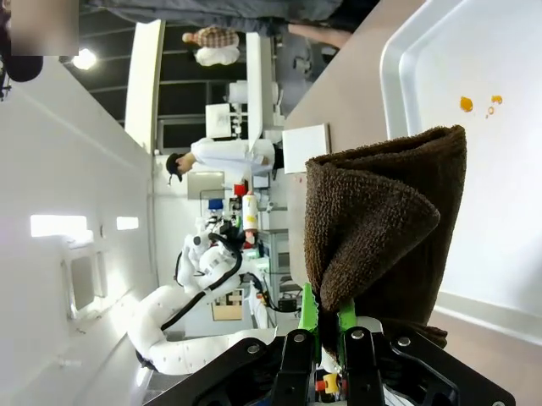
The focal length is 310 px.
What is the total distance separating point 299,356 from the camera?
0.095m

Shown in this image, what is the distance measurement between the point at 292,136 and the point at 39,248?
2.217 meters

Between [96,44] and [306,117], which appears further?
[96,44]

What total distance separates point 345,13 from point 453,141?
24.20 inches

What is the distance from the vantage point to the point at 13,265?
61.08 inches

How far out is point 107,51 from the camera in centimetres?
466.0

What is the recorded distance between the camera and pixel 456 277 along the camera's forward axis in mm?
302

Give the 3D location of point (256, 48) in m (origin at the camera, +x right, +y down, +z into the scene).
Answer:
(-0.071, -1.139, 1.947)

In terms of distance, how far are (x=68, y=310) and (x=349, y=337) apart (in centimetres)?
290.6

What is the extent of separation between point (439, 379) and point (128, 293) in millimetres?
4420

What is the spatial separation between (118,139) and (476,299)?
436.8 centimetres

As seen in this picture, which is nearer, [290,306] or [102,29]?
[290,306]

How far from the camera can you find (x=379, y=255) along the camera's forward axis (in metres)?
0.118

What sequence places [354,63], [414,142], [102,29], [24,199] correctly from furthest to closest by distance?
[102,29] → [24,199] → [354,63] → [414,142]

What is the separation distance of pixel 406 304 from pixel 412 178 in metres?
0.063

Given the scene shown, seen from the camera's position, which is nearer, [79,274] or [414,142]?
[414,142]

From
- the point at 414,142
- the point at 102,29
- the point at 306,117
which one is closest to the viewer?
the point at 414,142

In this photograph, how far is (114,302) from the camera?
3384 mm

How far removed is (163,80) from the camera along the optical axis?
200.61 inches

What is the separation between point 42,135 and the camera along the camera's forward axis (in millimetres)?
1983

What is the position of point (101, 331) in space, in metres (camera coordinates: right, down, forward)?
(-1.789, 1.297, 2.853)

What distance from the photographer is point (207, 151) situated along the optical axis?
2343 mm

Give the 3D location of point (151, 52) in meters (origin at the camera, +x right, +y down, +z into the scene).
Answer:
(-2.101, -2.912, 4.864)
